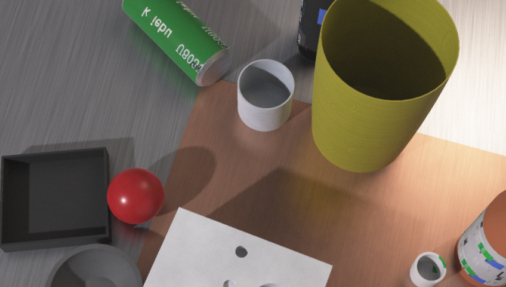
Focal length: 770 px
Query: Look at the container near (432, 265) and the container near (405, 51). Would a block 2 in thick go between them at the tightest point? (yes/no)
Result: yes
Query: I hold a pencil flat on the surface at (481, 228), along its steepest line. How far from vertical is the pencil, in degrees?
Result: 0 degrees
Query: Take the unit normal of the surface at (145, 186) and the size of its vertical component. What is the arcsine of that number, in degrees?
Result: 65 degrees
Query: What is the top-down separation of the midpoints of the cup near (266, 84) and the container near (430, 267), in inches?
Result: 10 in
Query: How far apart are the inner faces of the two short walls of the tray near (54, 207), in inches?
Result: 4 in
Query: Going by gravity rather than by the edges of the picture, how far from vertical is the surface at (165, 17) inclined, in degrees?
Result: 74 degrees
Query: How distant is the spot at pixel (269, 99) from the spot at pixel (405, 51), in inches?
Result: 6 in
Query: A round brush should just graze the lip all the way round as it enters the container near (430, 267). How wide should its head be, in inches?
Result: 1 in
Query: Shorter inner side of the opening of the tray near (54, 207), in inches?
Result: 4 in
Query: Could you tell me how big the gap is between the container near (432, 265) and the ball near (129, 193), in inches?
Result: 10 in
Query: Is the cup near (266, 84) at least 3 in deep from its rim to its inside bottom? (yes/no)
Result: no
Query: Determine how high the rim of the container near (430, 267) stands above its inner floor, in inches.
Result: 1 in
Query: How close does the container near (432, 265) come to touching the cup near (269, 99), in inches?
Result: 8 in
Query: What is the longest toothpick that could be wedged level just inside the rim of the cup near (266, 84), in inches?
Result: 2 in
